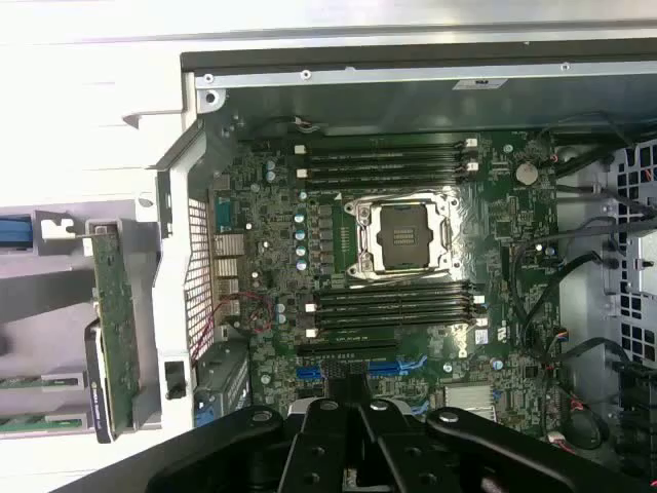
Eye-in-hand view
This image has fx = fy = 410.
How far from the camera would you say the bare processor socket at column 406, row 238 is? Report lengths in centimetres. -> 35.8 cm
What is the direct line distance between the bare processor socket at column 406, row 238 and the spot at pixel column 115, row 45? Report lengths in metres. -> 0.319 m
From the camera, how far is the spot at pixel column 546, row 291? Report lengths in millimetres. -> 353 mm
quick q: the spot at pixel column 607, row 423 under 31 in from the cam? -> Yes
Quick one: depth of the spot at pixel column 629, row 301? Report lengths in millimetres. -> 358 mm
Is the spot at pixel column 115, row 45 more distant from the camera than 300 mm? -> Yes
